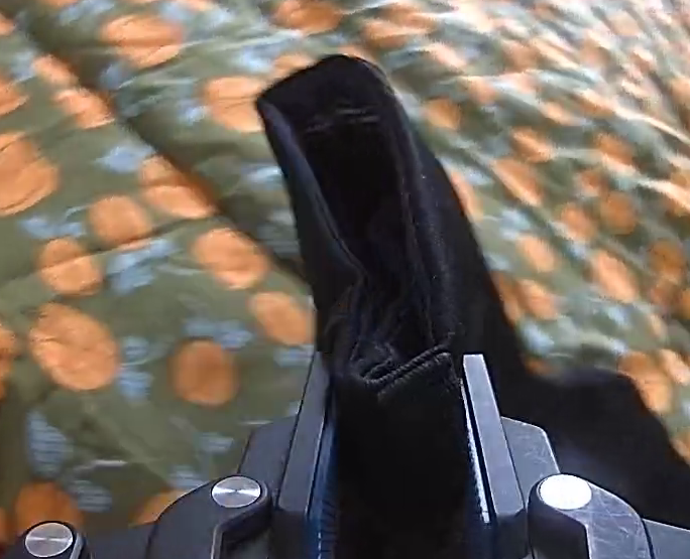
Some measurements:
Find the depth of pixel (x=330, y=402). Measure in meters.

0.107 m

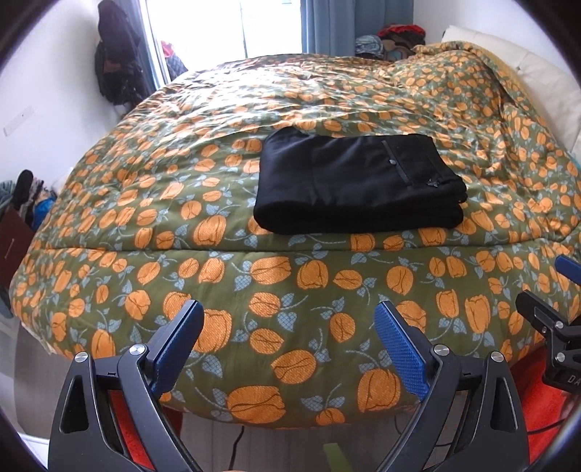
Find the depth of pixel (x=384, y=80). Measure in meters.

0.809 m

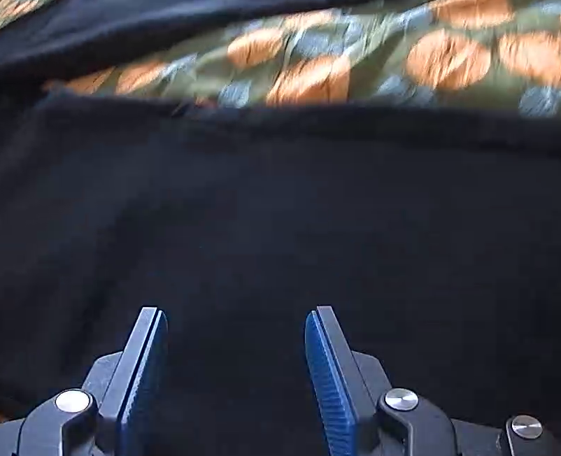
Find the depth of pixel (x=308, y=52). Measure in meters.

0.230 m

